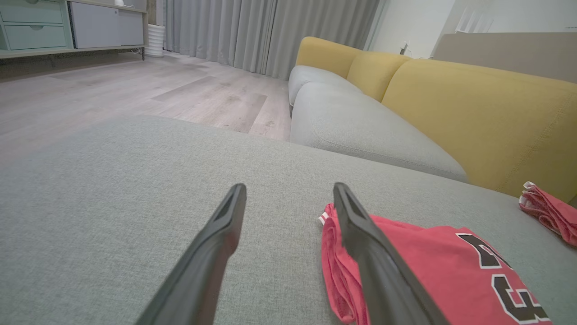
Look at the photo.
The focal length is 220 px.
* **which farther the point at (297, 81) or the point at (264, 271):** point at (297, 81)
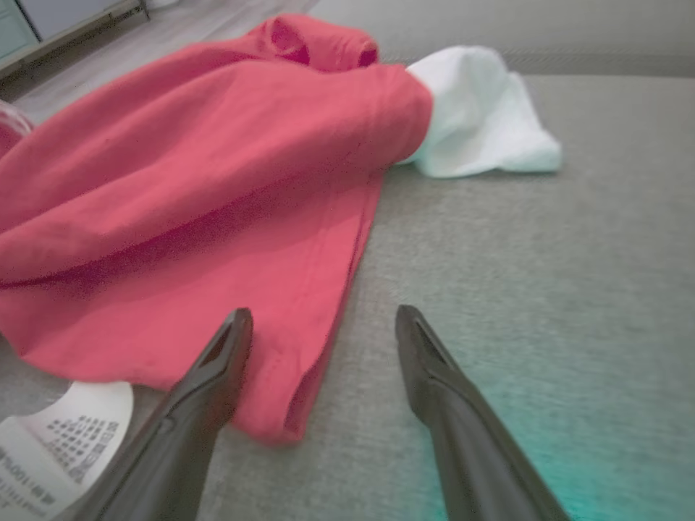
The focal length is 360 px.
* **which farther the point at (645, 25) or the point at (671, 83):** point at (645, 25)
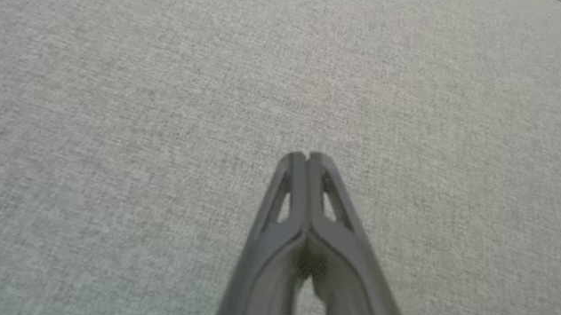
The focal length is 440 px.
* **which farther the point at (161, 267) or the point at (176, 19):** point at (176, 19)
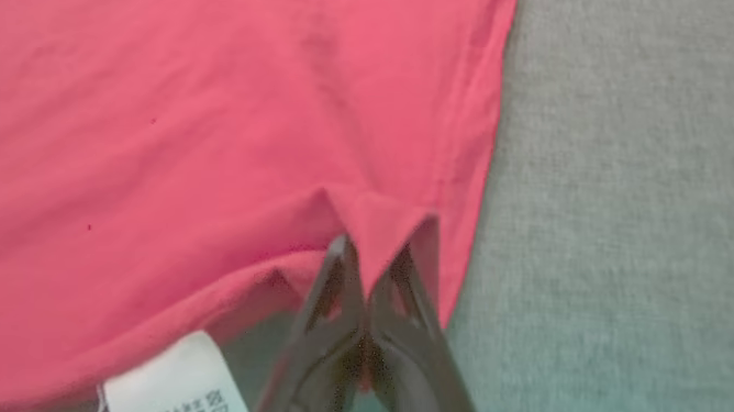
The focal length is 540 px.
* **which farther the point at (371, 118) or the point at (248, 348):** point at (371, 118)
